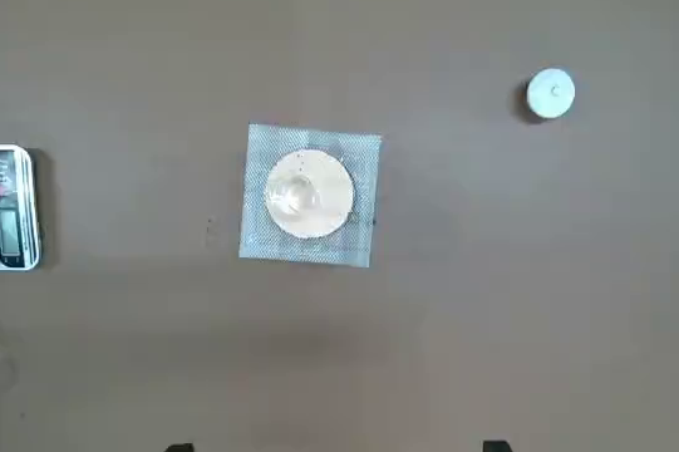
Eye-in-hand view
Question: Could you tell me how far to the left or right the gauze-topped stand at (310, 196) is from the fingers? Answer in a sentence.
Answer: Centering the tool tip on the gauze-topped stand at (310, 196) calls for a sideways translation of 49 millimeters left.

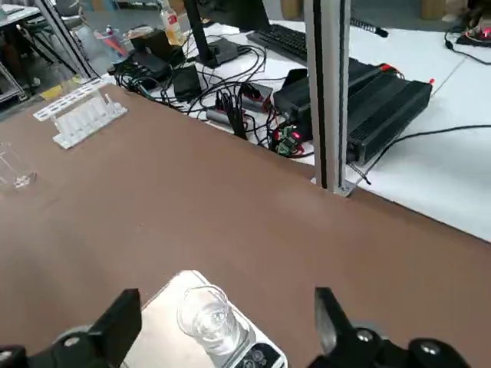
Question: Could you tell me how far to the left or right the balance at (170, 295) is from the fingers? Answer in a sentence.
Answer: Centering the tool tip on the balance at (170, 295) calls for a sideways translation of 99 millimeters left.

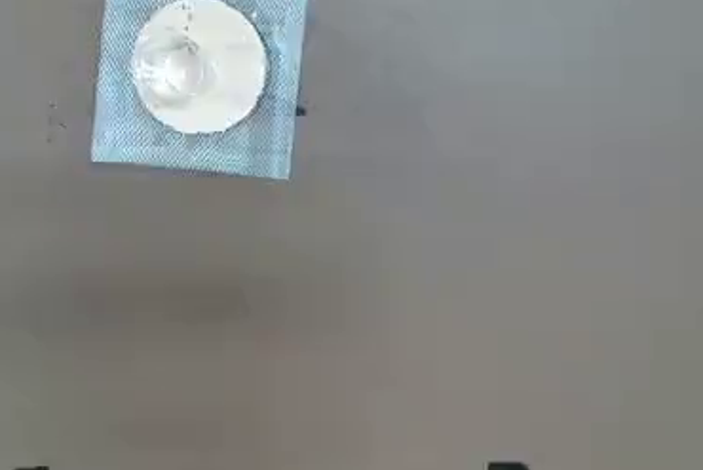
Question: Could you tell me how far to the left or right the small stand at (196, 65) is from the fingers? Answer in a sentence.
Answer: Centering the tool tip on the small stand at (196, 65) calls for a sideways translation of 67 millimeters left.

